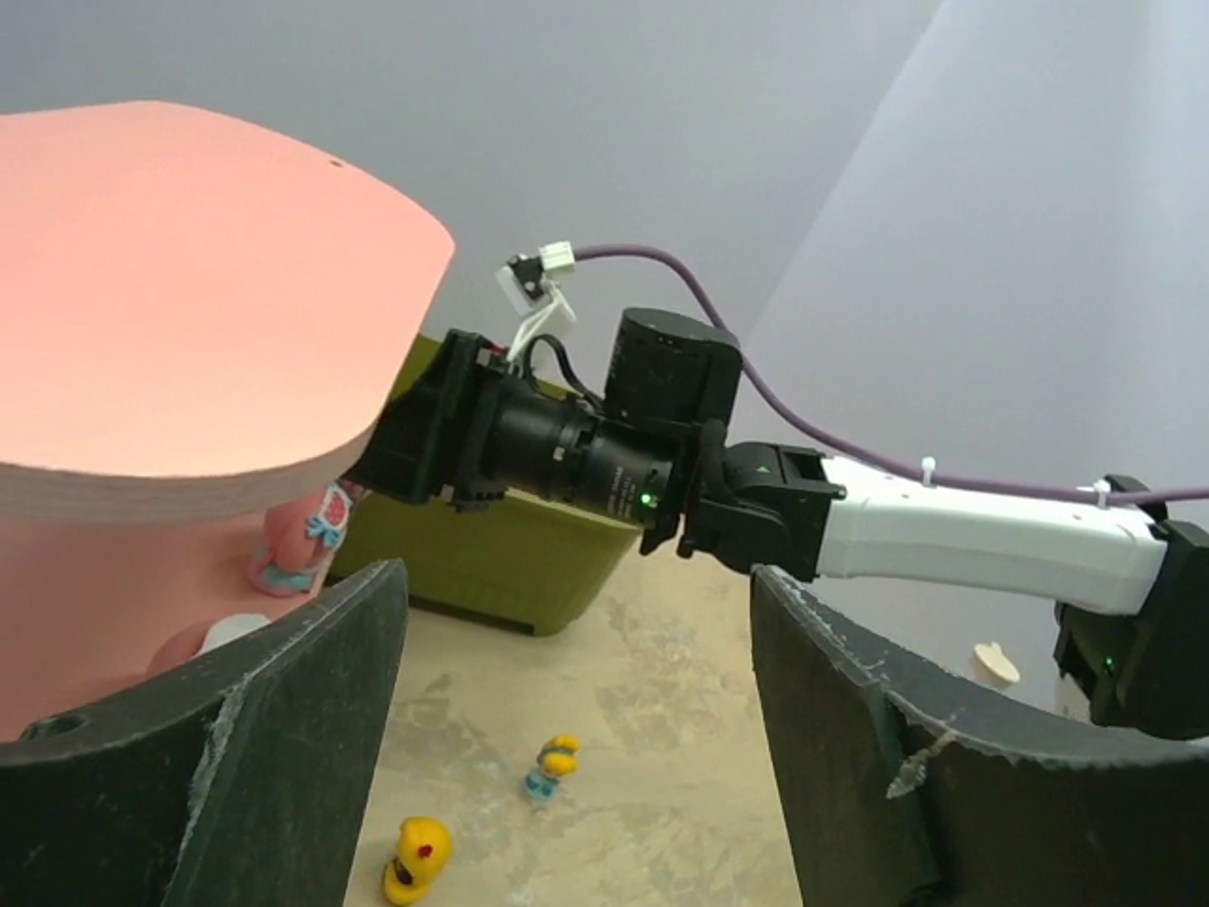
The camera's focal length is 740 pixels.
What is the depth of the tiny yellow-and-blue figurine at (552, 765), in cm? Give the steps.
Physical span ≈ 6.0 cm
Edge pixels: (527, 794), (577, 739)
Span in the image = √((577 − 527)² + (794 − 739)²) = 74 px
Depth = focal length × physical span / span in the image = 740 × 6.0 / 74 = 60.0 cm
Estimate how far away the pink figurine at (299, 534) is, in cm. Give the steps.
Physical span ≈ 3.7 cm
Edge pixels: (265, 519), (336, 551)
Span in the image = √((336 − 265)² + (551 − 519)²) = 78 px
Depth = focal length × physical span / span in the image = 740 × 3.7 / 78 = 35.1 cm
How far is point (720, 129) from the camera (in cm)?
92.4
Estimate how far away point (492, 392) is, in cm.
40.9
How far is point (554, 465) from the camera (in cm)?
41.4
